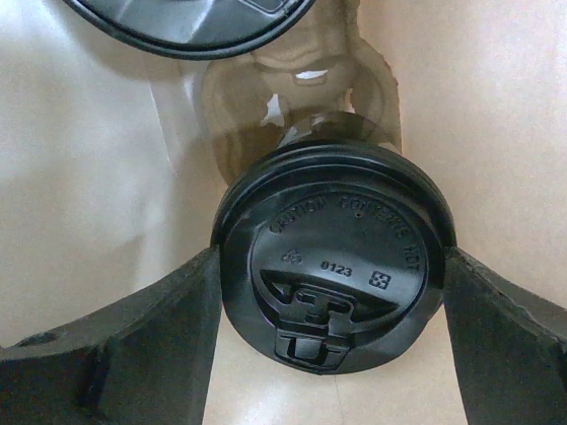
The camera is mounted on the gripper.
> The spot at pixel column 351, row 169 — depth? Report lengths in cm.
13.7 cm
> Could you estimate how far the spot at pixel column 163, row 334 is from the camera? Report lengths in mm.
97 mm
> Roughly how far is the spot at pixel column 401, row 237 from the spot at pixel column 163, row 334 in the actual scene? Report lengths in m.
0.078 m
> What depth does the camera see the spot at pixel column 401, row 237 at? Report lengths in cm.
13.9 cm
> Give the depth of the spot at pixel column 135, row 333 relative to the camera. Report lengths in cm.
8.5 cm
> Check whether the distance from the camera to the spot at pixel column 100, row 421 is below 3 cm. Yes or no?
no
